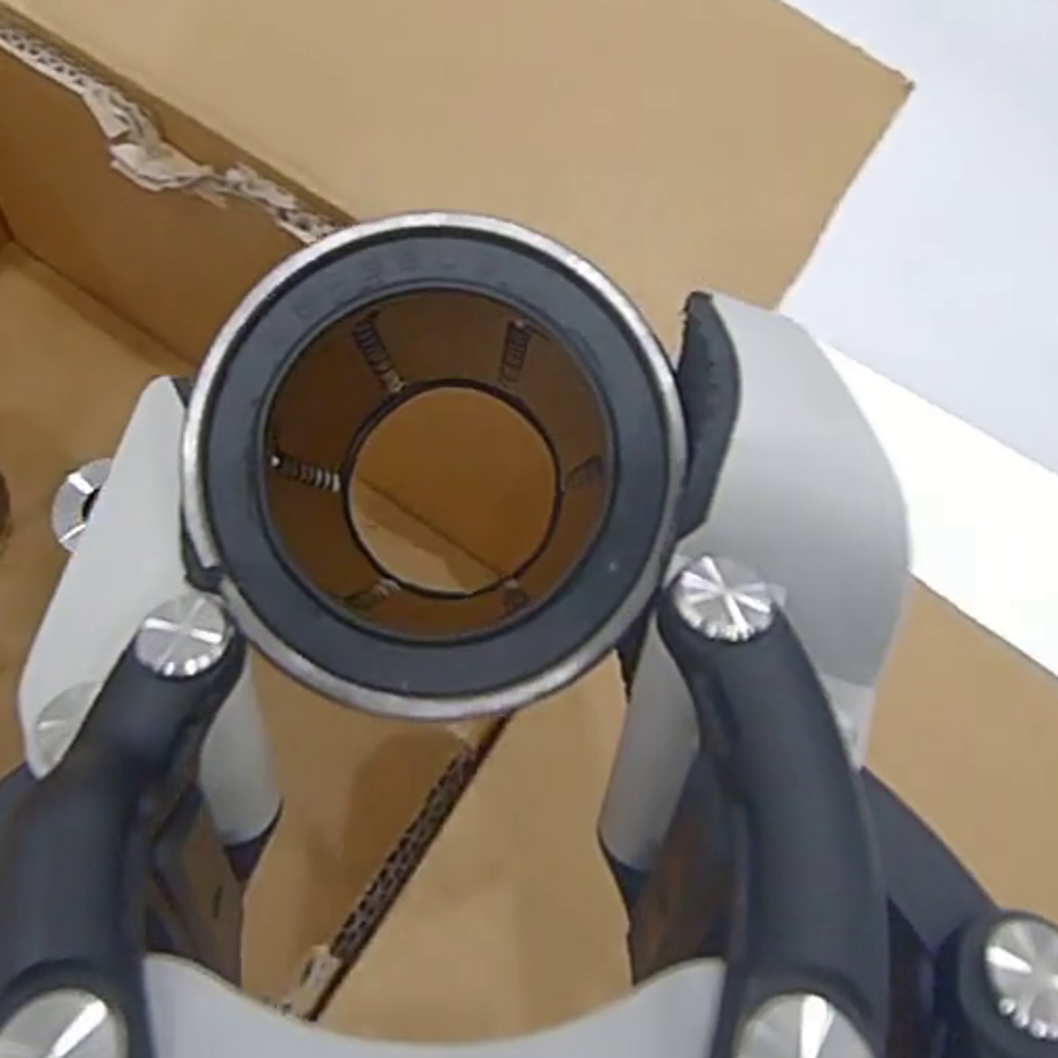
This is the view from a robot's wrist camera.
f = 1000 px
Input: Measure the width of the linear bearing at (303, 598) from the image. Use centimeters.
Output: 4.8
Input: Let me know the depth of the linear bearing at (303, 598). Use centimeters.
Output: 9.5
